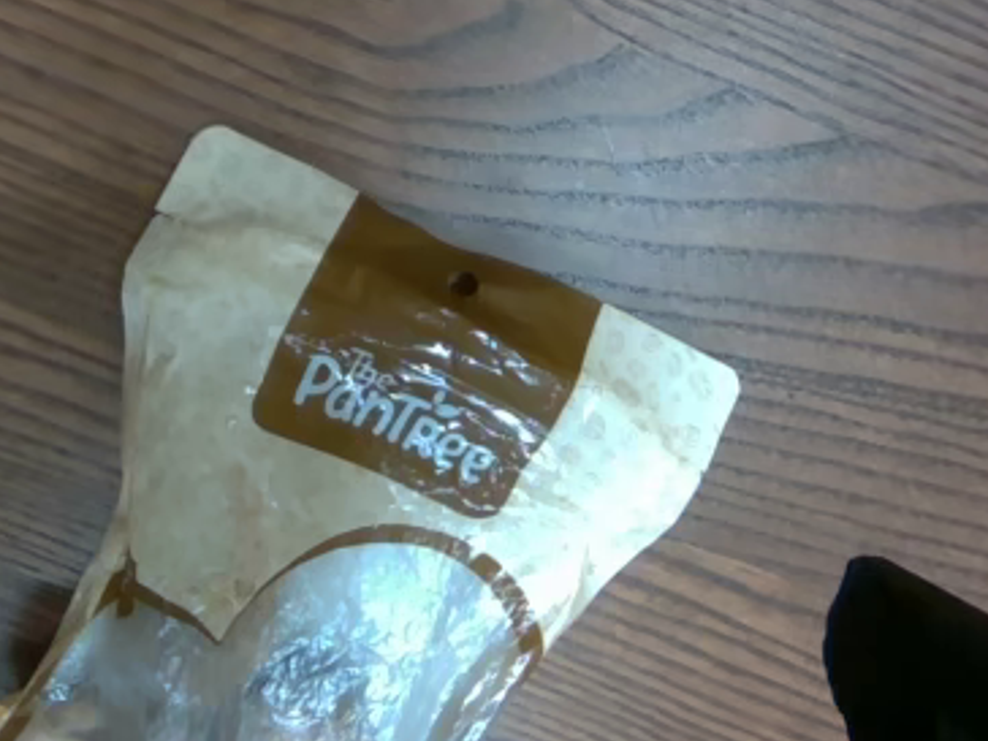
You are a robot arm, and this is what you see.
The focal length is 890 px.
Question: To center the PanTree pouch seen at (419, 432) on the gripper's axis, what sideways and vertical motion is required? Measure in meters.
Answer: 0.004 right, 0.056 down

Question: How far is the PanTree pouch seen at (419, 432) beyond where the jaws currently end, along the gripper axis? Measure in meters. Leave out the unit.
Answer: 0.108

